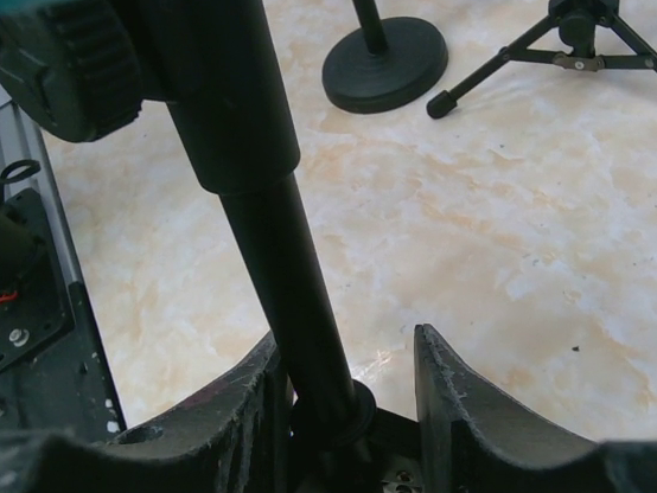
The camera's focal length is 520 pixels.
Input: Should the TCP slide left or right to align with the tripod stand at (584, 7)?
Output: For the tripod stand at (584, 7), it's right.
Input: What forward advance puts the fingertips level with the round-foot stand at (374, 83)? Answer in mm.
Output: About 300 mm along the axis.
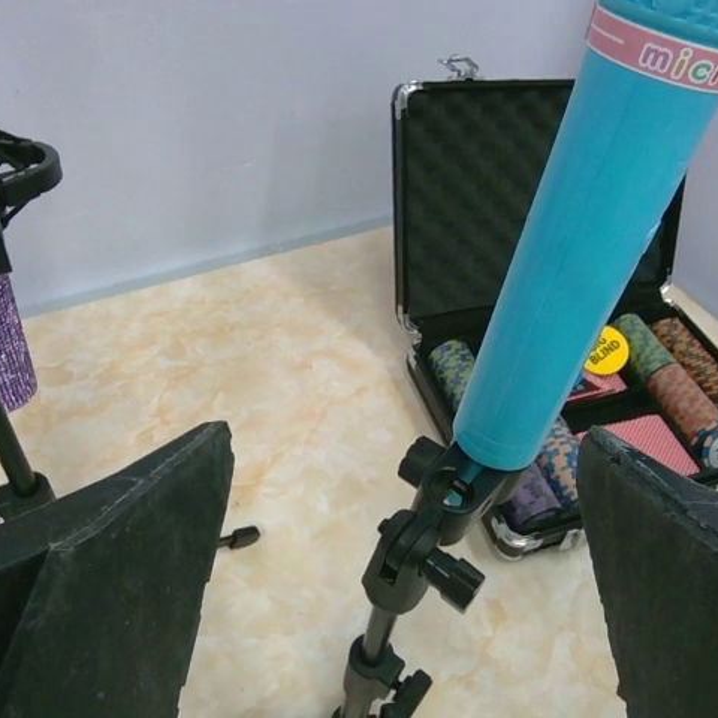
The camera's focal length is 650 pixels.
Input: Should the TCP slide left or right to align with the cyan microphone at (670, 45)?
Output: For the cyan microphone at (670, 45), it's right.
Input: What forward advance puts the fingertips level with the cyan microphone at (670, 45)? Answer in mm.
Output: About 60 mm along the axis.
